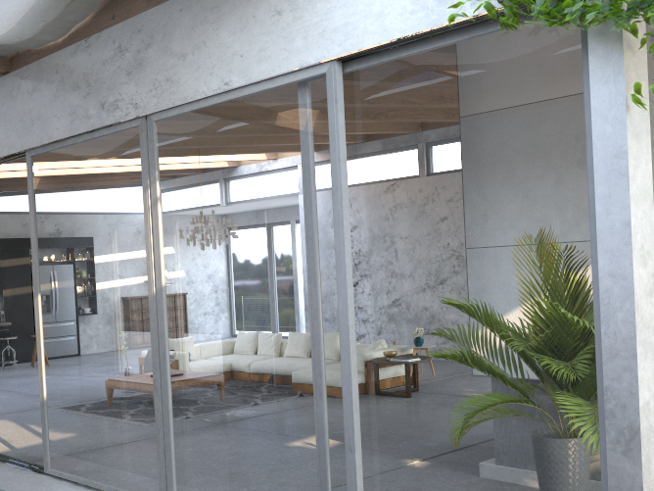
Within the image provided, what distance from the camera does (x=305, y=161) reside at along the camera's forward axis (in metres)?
4.86

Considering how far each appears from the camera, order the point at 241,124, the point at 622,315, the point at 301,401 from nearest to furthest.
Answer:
the point at 622,315 → the point at 301,401 → the point at 241,124

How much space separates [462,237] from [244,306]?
1.62 m

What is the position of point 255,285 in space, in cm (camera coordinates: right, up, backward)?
(-43, -24, -520)

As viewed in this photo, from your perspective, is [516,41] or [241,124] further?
[241,124]

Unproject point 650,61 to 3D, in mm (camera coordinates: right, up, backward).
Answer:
(1359, 772, -3733)

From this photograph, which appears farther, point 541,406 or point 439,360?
point 439,360

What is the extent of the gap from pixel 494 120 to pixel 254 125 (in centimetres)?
164

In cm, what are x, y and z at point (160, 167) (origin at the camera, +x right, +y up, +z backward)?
(-113, 53, -588)

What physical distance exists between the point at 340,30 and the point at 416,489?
243cm

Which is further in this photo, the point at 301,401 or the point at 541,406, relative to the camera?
the point at 301,401

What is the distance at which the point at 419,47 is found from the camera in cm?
438

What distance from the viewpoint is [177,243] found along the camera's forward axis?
18.9ft

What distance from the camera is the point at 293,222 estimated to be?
4.95 metres

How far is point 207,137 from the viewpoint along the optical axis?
550 cm

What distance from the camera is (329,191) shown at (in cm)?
474

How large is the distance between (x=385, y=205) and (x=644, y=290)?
57.3 inches

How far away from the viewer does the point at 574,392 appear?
3.81 m

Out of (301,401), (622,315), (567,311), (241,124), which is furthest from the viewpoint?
(241,124)

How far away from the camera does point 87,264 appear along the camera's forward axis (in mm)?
6611

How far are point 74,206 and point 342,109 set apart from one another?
2.92 m

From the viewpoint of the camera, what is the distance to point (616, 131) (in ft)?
11.7

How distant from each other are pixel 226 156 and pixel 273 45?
0.76m
